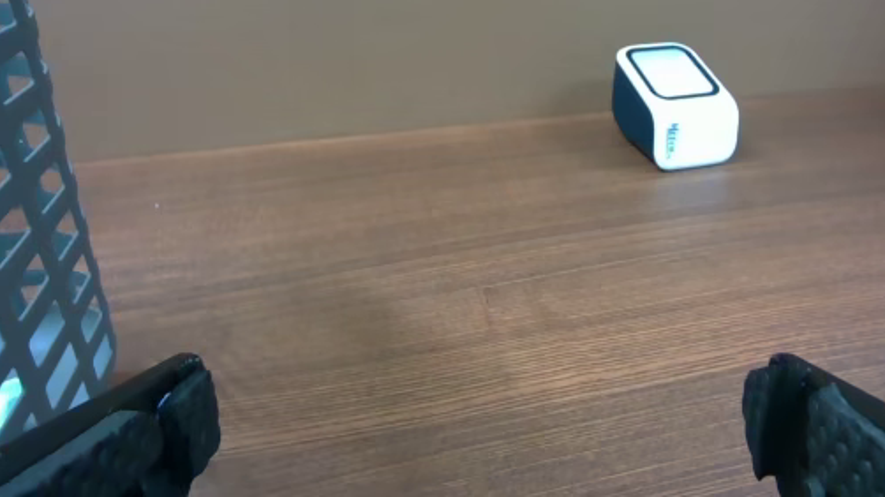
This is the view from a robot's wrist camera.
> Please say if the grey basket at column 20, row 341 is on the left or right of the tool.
Left.
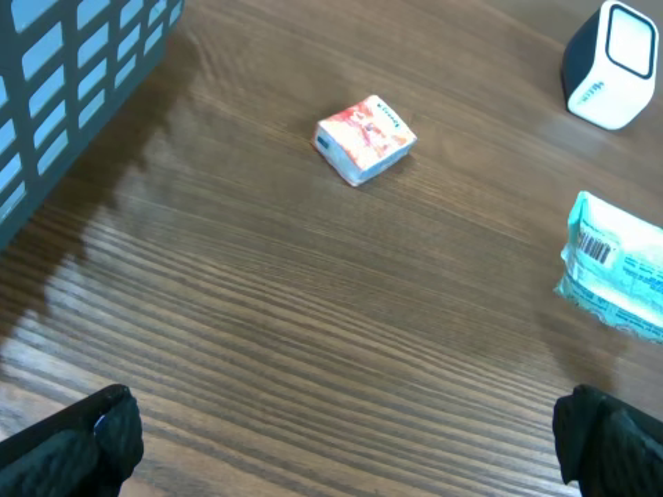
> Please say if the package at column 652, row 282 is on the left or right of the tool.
Right.
